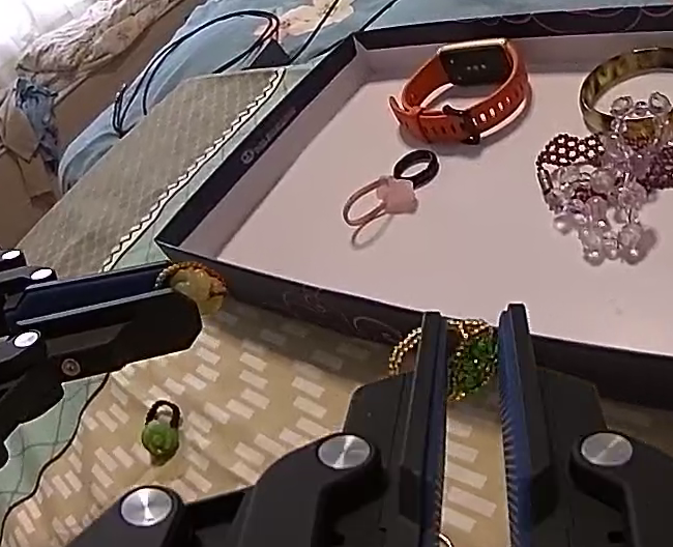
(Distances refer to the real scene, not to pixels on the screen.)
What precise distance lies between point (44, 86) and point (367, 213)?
7.023 feet

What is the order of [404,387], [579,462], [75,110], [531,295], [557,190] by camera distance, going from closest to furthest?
1. [579,462]
2. [404,387]
3. [531,295]
4. [557,190]
5. [75,110]

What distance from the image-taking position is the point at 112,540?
0.07 metres

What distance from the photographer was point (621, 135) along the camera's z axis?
0.23 metres

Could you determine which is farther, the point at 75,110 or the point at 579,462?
the point at 75,110

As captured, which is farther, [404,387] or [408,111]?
[408,111]

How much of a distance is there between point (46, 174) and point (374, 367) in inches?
83.65

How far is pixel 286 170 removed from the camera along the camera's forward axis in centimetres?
36.2

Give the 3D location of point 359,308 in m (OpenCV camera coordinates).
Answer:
(0.008, 0.012, 0.219)

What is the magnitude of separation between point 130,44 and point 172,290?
2249 millimetres

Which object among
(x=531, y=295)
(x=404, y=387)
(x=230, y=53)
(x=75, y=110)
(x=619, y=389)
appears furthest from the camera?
(x=75, y=110)

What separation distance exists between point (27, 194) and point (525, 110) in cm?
209.7

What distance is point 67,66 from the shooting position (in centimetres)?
205.4

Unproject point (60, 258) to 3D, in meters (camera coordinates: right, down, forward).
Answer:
(-0.204, -0.004, 0.438)

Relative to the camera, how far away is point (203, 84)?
1.794 feet

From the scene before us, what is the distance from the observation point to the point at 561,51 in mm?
296

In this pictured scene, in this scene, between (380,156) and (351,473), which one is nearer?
(351,473)

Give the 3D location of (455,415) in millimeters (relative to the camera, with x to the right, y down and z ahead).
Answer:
(37, 47, 203)

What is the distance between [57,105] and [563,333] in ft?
7.21

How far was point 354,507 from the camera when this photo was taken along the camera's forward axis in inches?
3.16

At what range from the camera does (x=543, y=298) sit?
0.21 metres

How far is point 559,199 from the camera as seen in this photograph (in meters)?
0.24

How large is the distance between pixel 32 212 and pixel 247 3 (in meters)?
1.42
